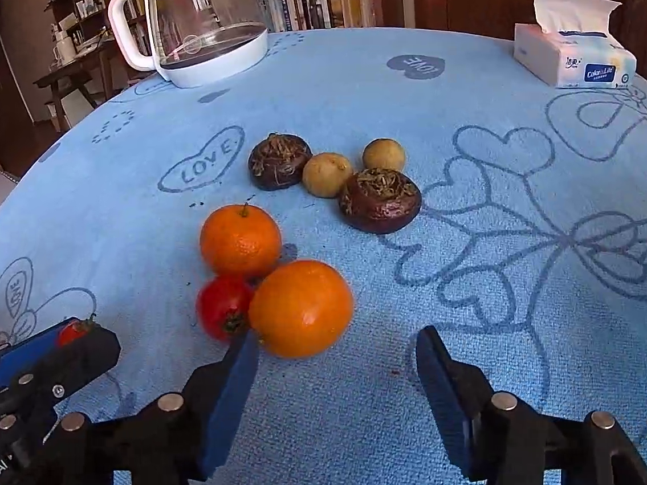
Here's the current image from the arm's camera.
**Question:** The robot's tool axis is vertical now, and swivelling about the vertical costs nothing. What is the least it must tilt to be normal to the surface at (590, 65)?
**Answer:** 85 deg

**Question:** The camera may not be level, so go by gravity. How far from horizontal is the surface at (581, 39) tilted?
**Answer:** 16 deg

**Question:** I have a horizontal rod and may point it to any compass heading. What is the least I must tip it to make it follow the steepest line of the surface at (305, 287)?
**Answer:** 15 deg

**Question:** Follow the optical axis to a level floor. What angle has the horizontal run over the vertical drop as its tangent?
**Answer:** 42 deg

